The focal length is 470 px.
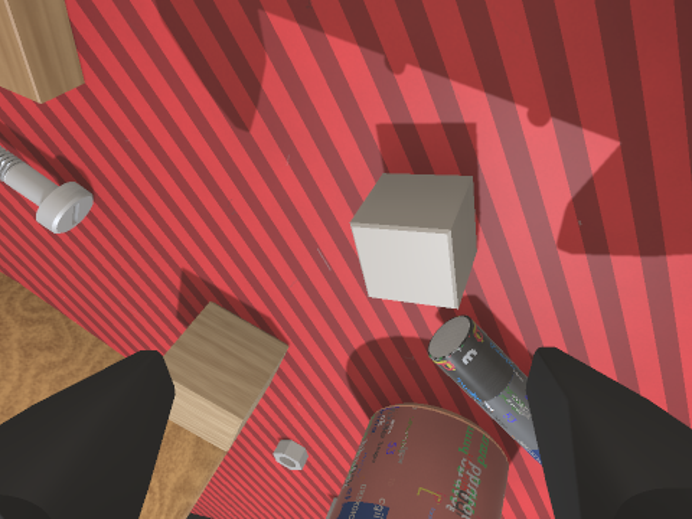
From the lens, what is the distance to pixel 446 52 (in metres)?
0.12

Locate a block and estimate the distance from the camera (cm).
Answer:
(417, 238), 12.4 cm

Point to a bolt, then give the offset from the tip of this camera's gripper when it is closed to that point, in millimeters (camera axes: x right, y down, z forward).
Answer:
(3, 165), offset (-144, -70, 82)

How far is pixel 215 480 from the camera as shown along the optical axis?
44.8 cm

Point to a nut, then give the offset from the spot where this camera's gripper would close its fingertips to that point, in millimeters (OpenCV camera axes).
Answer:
[290, 454], offset (-37, 97, 184)

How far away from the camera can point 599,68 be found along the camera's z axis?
106 millimetres

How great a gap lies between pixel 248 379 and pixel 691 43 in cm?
20.1

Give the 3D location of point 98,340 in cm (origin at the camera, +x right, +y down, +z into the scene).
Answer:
(-16.5, 5.5, 33.1)

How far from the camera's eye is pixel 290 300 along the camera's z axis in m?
0.22

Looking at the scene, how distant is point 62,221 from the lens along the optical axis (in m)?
0.21

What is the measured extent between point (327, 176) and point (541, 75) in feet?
0.24

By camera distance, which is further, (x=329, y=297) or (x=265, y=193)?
(x=329, y=297)

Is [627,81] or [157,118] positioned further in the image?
[157,118]

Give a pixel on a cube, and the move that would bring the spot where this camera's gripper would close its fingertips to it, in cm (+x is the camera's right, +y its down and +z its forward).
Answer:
[221, 374], offset (-5.8, 2.2, 9.2)

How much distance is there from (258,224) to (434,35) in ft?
0.33

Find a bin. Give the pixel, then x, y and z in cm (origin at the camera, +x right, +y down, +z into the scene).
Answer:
[19,364], at (-19.7, 6.4, 30.3)

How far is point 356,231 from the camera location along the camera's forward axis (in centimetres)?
13.1

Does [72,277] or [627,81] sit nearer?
[627,81]

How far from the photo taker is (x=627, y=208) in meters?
0.12

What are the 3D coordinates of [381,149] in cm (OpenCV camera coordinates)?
(1.1, -3.4, 14.5)

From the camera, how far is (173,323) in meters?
0.28

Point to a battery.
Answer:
(486, 376)

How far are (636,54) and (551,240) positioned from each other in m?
0.06
